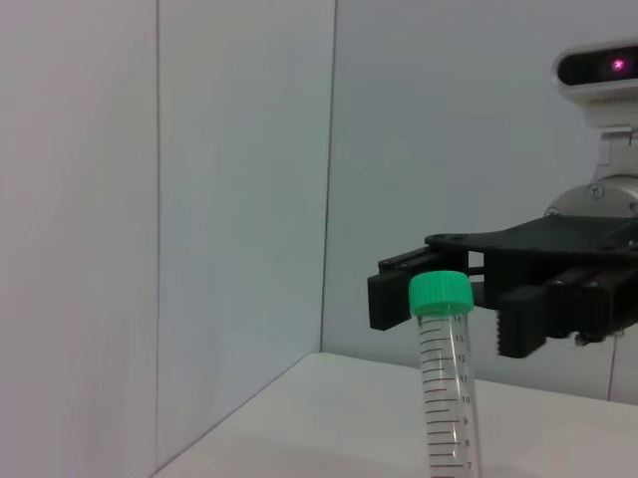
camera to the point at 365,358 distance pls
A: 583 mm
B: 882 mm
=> B
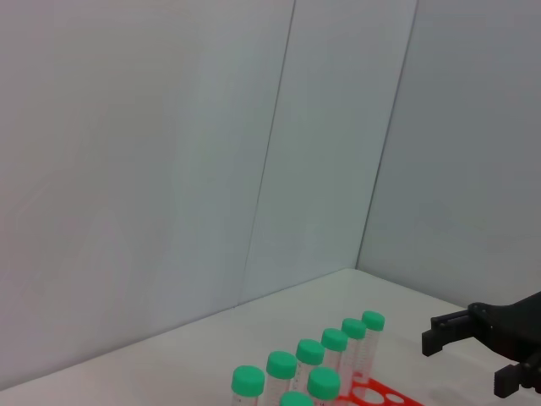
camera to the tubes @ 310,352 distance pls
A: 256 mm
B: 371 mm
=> B
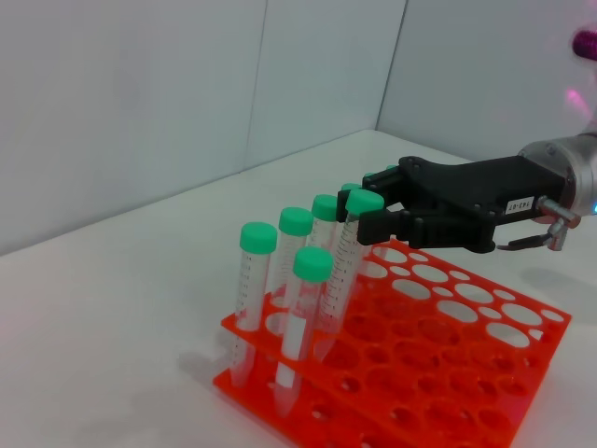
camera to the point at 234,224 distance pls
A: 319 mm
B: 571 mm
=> B
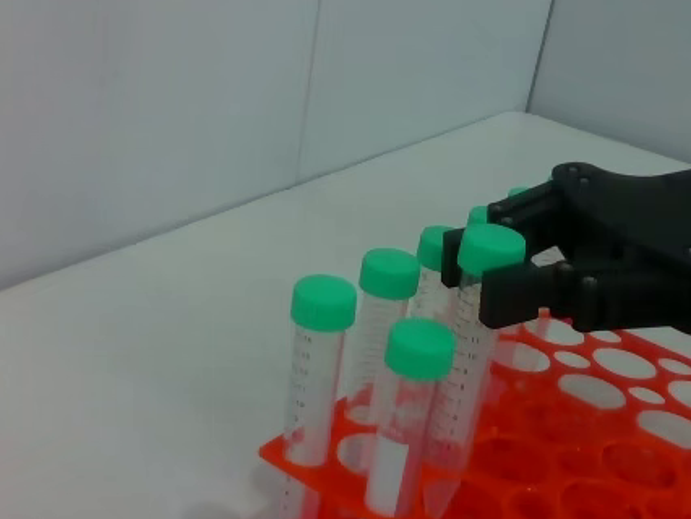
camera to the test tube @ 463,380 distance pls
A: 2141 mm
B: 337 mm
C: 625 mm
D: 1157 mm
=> B
